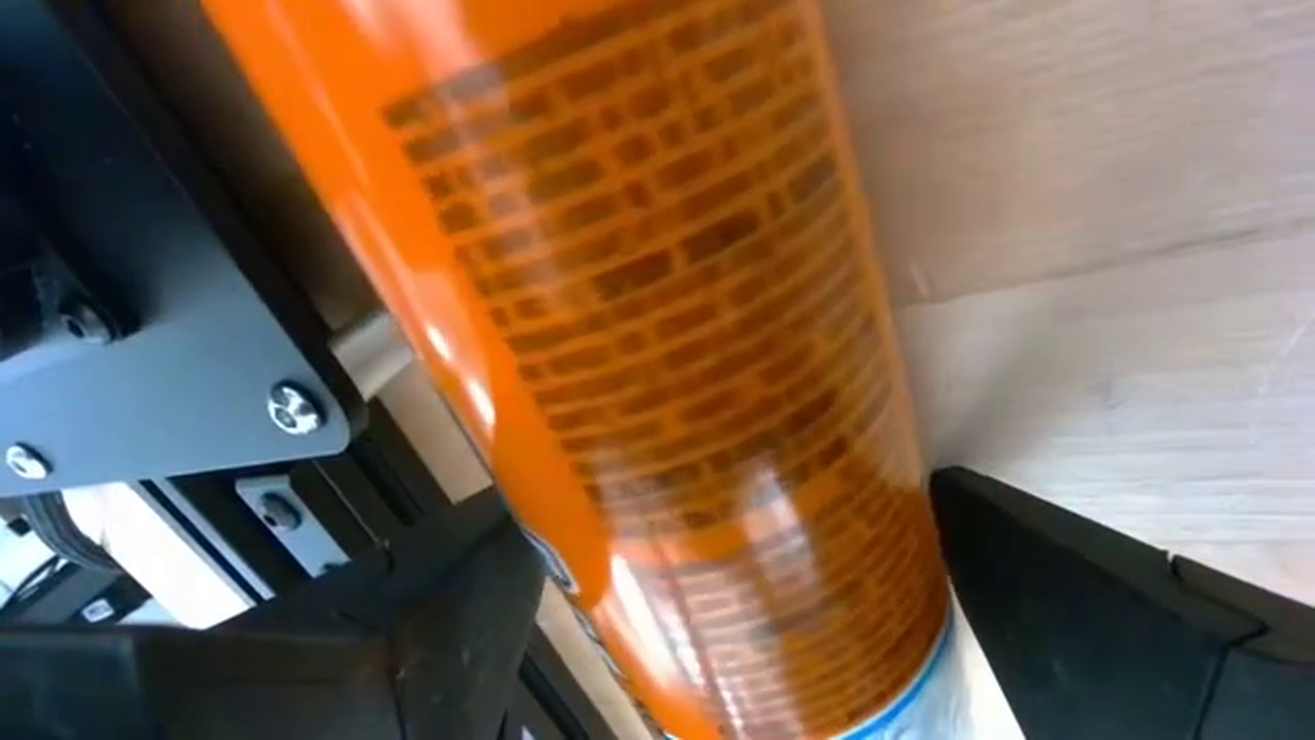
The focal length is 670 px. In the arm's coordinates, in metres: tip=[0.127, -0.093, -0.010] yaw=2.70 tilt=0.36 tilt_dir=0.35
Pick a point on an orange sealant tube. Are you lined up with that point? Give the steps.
Orange sealant tube: at (658, 331)
Spot straight below the gripper: (725, 493)
Offset right in the picture ≈ -0.004 m
Offset up in the picture ≈ 0.046 m
Picture right, in the arm's axes = (cos(yaw), sin(yaw)) = (cos(2.70), sin(2.70)) = (-0.904, 0.427)
Picture up, in the arm's axes = (-sin(yaw), cos(yaw)) = (-0.427, -0.904)
Move = offset right × picture right + offset up × picture up = -0.004 × (-0.904, 0.427) + 0.046 × (-0.427, -0.904) = (-0.016, -0.043) m
Target = tip + move = (0.127, -0.093) + (-0.016, -0.043) = (0.111, -0.136) m
Distance to move = √((-0.016)² + (-0.043)²) = 0.046 m
Lined up (within 0.02 m)? 0.046 ≥ 0.02, so no
